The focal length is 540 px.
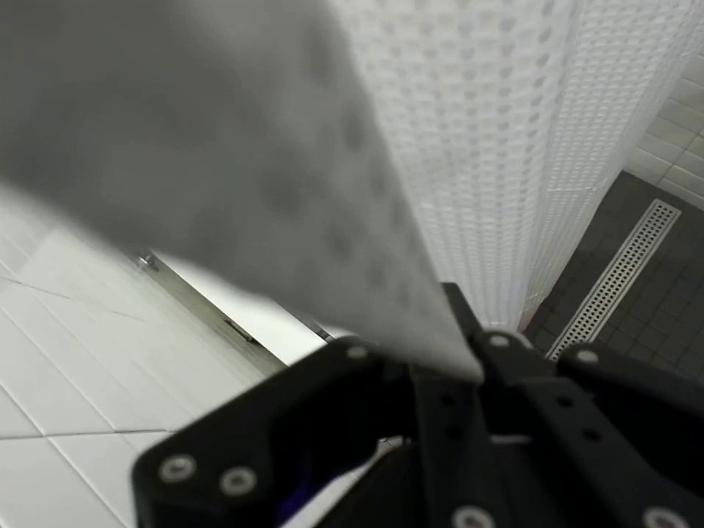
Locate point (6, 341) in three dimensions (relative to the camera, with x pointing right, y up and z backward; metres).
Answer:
(-0.270, -0.060, -0.415)

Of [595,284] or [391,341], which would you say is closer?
[391,341]

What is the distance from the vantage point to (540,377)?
0.358 feet

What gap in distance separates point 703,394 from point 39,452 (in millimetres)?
344

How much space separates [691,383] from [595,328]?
1475 mm

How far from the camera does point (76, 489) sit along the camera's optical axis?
31.0 centimetres

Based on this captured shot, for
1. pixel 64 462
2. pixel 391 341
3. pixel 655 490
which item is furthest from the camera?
pixel 64 462

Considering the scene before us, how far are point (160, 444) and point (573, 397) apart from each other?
0.243ft

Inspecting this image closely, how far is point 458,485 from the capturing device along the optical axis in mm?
74

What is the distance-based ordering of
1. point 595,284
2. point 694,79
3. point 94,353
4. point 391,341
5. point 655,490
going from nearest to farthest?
point 655,490, point 391,341, point 94,353, point 694,79, point 595,284

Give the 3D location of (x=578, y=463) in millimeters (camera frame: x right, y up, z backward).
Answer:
(34, -30, -82)

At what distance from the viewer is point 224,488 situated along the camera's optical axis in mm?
85

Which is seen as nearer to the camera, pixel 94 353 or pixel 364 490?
pixel 364 490

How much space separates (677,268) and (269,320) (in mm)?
1105

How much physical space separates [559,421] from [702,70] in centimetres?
126.6

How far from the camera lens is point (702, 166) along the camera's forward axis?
52.25 inches

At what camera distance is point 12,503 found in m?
0.264

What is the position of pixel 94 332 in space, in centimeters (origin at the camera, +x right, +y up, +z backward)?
(-28.3, -7.5, -58.7)

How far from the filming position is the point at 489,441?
0.088 meters

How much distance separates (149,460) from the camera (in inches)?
3.40

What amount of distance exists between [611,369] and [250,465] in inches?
3.08

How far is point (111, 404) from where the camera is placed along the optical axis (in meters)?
0.452

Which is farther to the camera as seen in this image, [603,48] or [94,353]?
[94,353]
